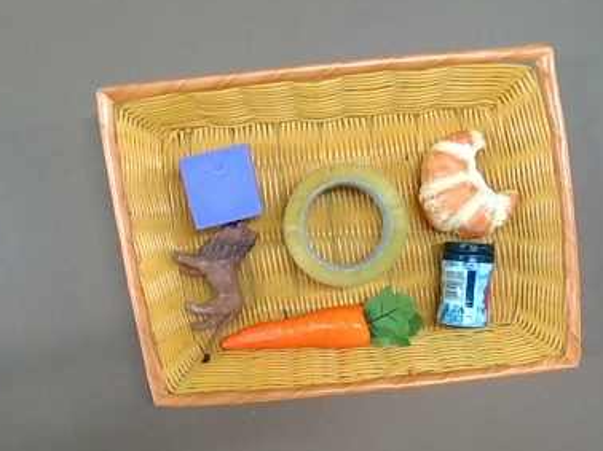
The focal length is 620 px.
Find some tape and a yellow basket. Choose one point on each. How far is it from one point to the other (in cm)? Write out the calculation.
Tape: pixel (340, 176), depth ≈ 58.1 cm
Yellow basket: pixel (305, 120), depth ≈ 58.5 cm
Difference across the image ≈ 6.3 cm
Depth difference = 58.5 − 58.1 = 0.4 cm
Distance = √(difference across the image² + depth difference²) = √(6.3² + 0.4²) = 6.3 cm
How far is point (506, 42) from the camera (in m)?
0.578
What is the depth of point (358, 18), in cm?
57.2
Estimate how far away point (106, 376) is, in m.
0.615
